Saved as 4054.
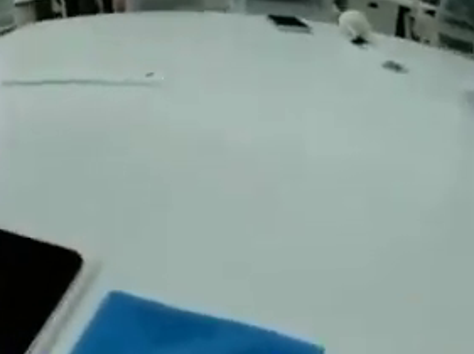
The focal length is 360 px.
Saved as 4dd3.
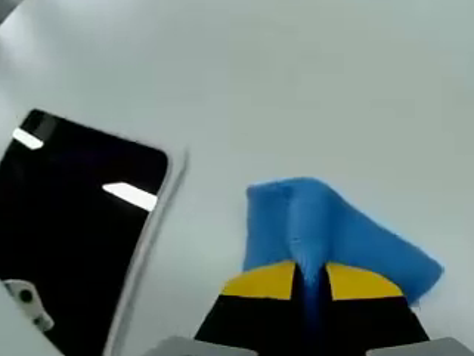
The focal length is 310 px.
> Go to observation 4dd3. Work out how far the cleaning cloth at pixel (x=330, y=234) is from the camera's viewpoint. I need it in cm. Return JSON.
{"answer_cm": 11.8}
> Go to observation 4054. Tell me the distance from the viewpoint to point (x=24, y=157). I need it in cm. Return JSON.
{"answer_cm": 29.3}
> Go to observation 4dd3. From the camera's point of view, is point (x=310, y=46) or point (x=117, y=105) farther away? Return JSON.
{"answer": "point (x=117, y=105)"}
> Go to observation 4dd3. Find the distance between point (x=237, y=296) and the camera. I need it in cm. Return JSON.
{"answer_cm": 9.1}
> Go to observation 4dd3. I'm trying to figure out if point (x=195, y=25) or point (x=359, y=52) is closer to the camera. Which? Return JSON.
{"answer": "point (x=359, y=52)"}
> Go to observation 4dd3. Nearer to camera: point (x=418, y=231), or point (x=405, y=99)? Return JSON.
{"answer": "point (x=418, y=231)"}
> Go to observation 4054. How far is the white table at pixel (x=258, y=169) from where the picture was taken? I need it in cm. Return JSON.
{"answer_cm": 29.2}
